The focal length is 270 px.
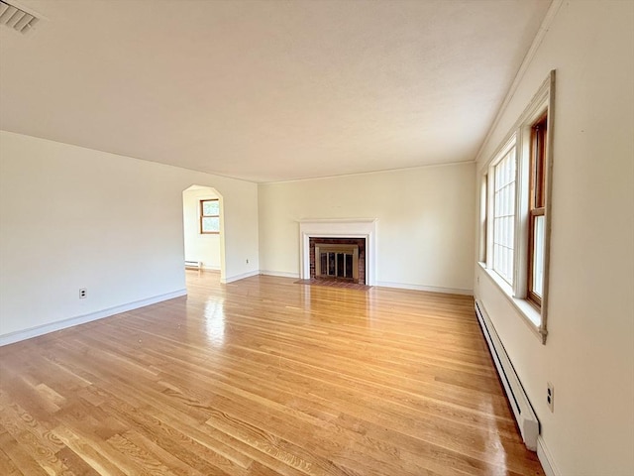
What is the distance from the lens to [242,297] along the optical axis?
16.0 feet

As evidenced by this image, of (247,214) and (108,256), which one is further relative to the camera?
(247,214)

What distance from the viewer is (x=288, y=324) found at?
11.7ft

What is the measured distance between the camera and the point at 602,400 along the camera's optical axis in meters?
0.99

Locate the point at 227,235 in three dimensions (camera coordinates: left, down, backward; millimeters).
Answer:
(2002, -55, -6133)

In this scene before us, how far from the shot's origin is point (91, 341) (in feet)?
10.4

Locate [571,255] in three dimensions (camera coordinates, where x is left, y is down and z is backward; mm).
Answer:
(-1141, 78, -1233)

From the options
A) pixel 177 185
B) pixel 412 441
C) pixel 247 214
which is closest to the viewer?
pixel 412 441

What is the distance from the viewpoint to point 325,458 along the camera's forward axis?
1.54 m

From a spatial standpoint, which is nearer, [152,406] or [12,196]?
[152,406]

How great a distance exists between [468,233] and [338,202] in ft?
8.51

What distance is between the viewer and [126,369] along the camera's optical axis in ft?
8.33

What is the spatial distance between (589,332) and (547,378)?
59 cm

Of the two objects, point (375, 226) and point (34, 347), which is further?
point (375, 226)

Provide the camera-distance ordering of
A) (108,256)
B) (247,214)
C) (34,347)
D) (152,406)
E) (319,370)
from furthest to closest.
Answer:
(247,214), (108,256), (34,347), (319,370), (152,406)

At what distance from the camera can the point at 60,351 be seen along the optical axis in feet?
9.57

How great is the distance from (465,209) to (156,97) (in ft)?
15.6

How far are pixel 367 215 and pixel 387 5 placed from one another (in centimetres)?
449

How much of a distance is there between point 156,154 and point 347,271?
4123 mm

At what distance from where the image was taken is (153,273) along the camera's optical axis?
15.1 ft

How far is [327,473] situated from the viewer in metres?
1.45

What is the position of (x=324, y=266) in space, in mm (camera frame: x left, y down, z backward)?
(-170, 648, -6301)

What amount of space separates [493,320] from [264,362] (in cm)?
242
